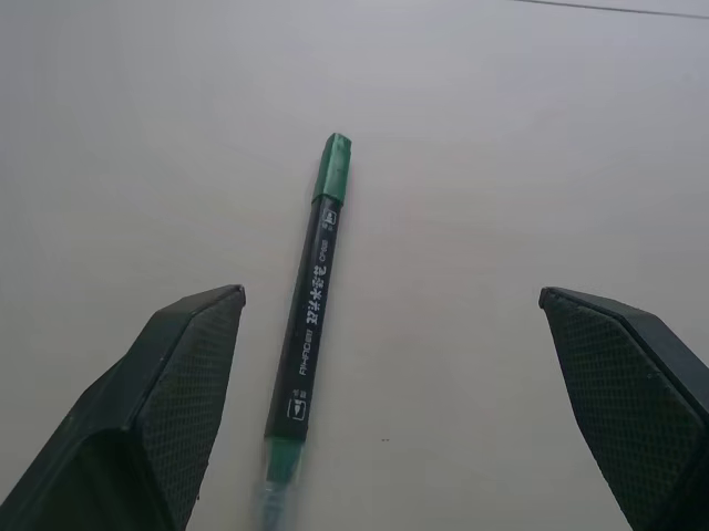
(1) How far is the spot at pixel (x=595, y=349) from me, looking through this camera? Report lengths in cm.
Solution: 7.9
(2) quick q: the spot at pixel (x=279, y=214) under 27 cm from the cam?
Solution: Yes
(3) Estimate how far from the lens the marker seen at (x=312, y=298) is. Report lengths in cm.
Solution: 14.4
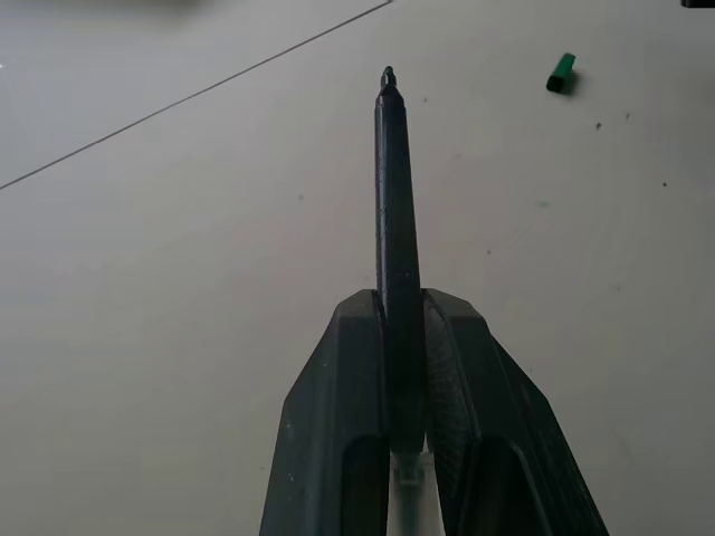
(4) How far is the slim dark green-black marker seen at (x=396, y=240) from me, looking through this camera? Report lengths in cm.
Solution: 9.6
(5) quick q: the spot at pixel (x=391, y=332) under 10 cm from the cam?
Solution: Yes
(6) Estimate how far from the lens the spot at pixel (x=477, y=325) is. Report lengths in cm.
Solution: 7.4
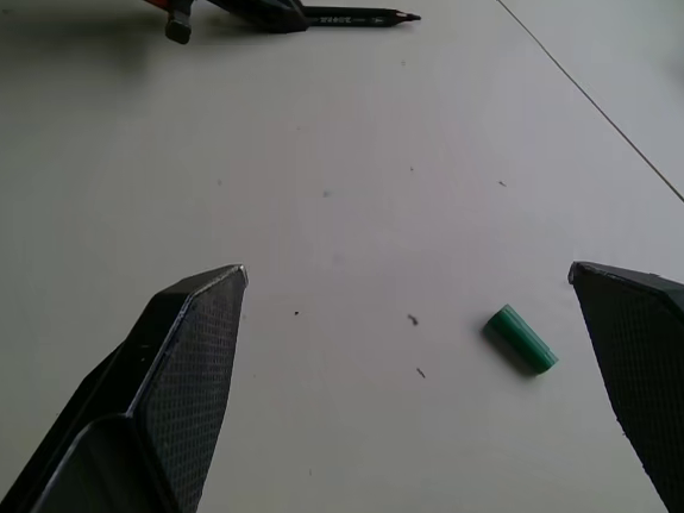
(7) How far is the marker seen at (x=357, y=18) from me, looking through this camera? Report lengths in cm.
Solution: 32.9
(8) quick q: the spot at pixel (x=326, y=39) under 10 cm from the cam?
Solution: No
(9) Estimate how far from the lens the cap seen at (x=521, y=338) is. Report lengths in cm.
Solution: 19.6
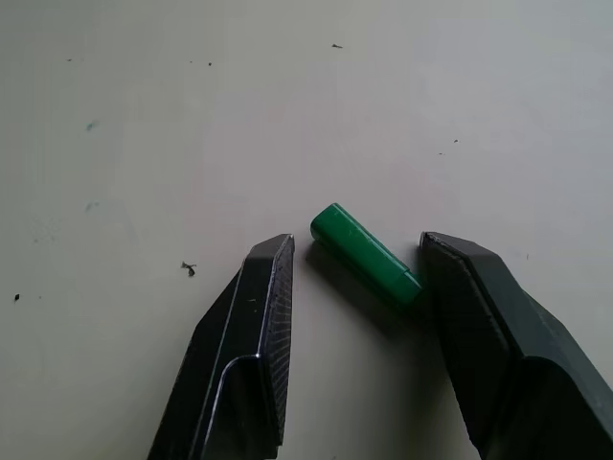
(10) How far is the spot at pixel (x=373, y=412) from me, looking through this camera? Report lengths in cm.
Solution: 8.6
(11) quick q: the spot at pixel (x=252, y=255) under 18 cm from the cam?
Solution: Yes
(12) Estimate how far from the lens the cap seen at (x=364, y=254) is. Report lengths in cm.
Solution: 9.6
